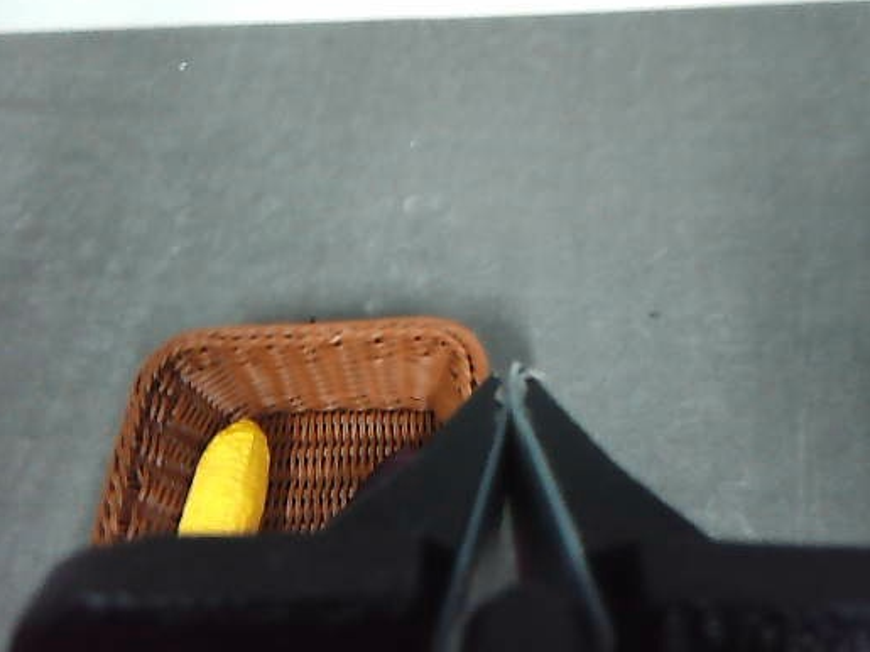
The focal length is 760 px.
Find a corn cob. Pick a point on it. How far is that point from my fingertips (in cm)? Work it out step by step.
Where the fingertips would meet: at (517, 391), depth ~ 13.4 cm
Corn cob: at (228, 477), depth ~ 39.7 cm
Forward = object depth - fingertip depth = 39.7 - 13.4 = 26.3 cm
Right of the fingertips ~ -15.0 cm
Down from the fingertips ~ 9.5 cm
Total distance = sqrt(forward**2 + right**2 + down**2) = sqrt(26.3**2 + (-15.0)**2 + 9.5**2) = 31.7 cm
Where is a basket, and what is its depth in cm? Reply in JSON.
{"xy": [303, 357], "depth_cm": 43.0}
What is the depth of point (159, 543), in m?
0.057
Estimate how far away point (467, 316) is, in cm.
49.1
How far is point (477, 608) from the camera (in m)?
0.082
